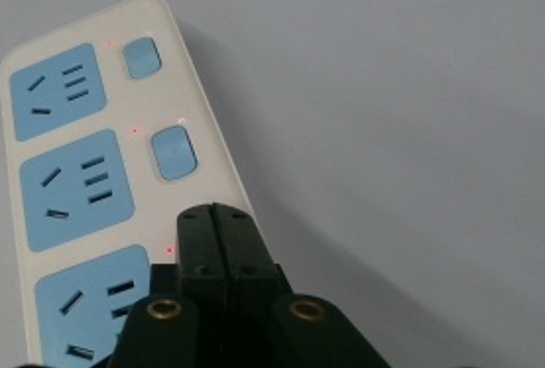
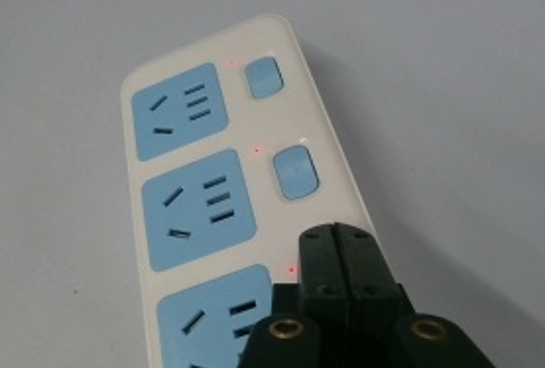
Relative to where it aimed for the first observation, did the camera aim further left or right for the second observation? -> left
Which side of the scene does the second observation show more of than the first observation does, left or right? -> left
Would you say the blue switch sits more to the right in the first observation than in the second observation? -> no
